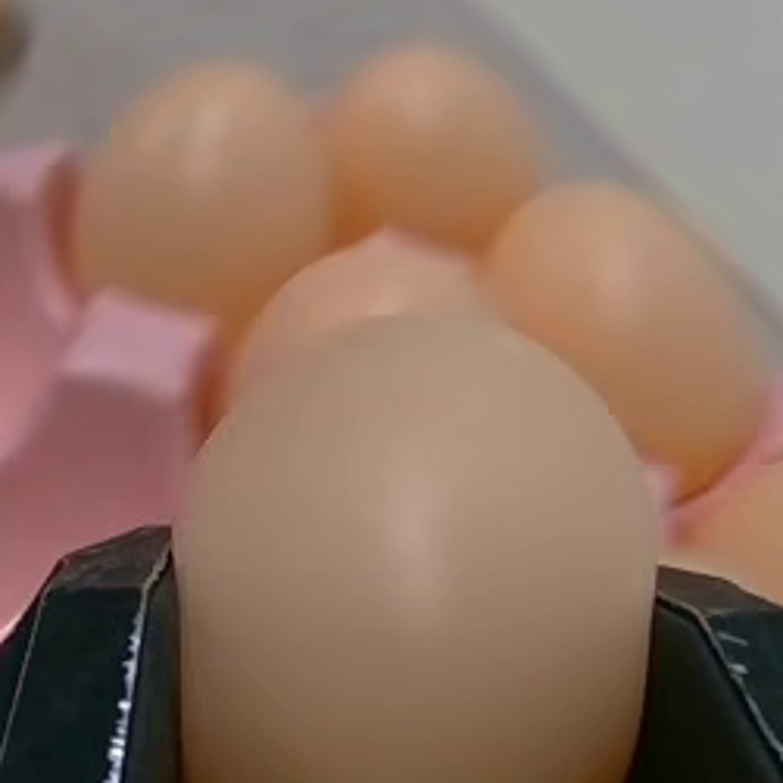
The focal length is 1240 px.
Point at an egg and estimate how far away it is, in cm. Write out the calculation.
Location: (416, 528)
Endpoints: (182, 625), (647, 625)
Apparent size = 647 - 182 = 465 px
Actual size ≈ 3.2 cm
Distance from the camera = focal length * actual size / apparent size = 1240 * 3.2 / 465 = 8.5 cm
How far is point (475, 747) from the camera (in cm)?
7.9
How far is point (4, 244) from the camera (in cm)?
18.3
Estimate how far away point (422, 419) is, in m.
0.086
